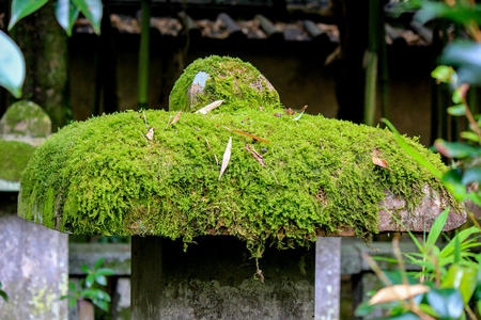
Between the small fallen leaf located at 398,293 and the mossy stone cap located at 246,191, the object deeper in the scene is the mossy stone cap.
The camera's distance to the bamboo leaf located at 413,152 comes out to 1.1 metres.
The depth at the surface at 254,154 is 1.4 metres.
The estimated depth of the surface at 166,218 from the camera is 1.3 metres.
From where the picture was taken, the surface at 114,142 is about 1.3 metres away.
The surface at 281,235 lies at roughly 1.4 metres from the camera.
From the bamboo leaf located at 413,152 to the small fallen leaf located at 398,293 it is 0.2 metres.
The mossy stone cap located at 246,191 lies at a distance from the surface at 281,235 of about 0.1 metres.
